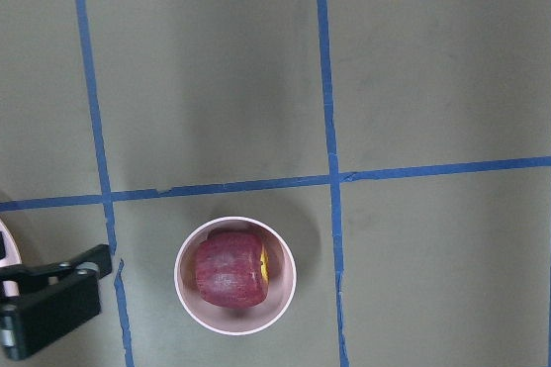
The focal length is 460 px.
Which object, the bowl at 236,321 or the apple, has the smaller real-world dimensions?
The apple.
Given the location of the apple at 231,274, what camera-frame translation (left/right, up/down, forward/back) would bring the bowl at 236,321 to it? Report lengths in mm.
Left 0 millimetres / up 52 millimetres / back 36 millimetres.
